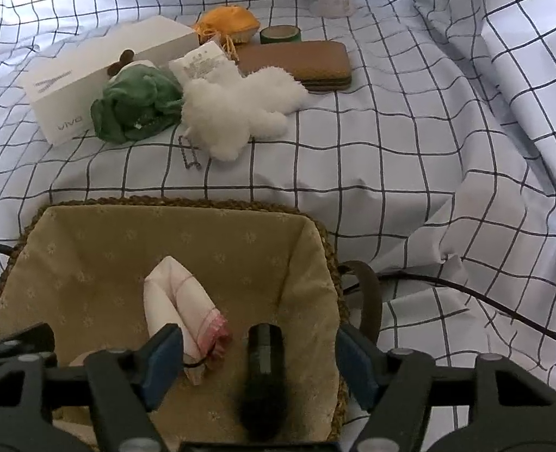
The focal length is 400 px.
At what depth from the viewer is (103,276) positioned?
1.064ft

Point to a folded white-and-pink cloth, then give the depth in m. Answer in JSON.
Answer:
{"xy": [180, 304], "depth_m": 0.264}

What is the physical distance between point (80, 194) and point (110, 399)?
0.898 ft

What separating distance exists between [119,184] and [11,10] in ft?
1.516

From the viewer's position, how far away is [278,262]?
12.42 inches

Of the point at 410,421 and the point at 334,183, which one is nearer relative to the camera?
the point at 410,421

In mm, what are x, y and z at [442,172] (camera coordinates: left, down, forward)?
(-126, -41, 290)

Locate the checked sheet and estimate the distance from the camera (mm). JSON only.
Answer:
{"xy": [414, 158], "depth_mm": 301}

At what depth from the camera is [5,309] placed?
8.89 inches

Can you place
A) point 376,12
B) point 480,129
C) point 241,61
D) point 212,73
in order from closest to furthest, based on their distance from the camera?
point 480,129, point 212,73, point 241,61, point 376,12

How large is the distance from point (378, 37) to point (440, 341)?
0.347 metres

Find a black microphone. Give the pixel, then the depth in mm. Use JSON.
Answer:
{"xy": [263, 380], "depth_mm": 275}

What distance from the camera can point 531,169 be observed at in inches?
10.61

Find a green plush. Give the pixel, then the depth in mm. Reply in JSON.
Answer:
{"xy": [135, 106], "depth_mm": 302}

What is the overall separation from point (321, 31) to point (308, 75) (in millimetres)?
141

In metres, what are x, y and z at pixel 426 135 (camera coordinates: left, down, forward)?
(-0.122, -0.075, 0.312)

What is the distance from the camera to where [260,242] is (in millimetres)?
306

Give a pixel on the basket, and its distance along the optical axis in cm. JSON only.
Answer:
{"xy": [164, 206], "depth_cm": 29.5}

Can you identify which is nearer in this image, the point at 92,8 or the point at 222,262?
the point at 222,262

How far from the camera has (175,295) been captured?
266mm

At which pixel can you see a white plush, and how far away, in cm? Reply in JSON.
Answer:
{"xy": [235, 114], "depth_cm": 28.2}

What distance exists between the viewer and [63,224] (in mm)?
292

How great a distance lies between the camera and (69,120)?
0.334 meters
